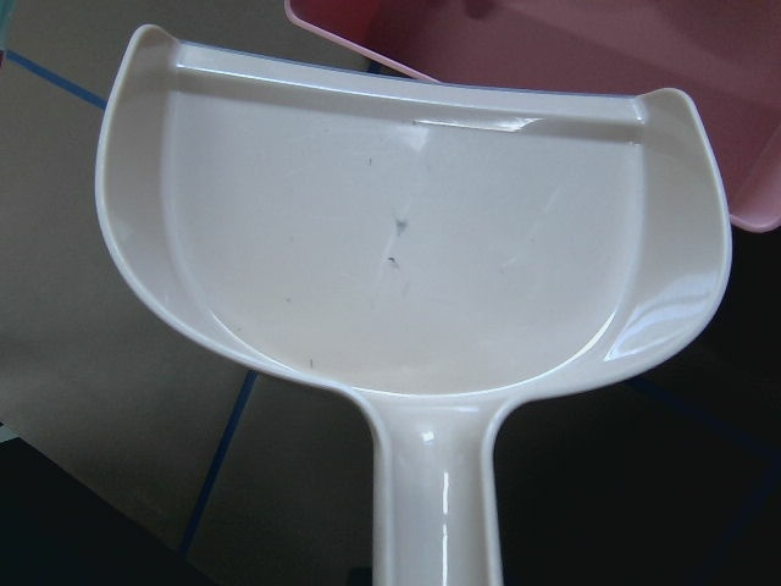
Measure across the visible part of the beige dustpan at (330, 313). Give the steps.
Physical span: about 17.6 cm
Edges: (130, 288), (671, 356)
Apparent span = sqrt((671 - 130)^2 + (356 - 288)^2) = 545 px
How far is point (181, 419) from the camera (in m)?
0.575
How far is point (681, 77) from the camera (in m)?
0.376
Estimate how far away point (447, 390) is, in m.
0.201
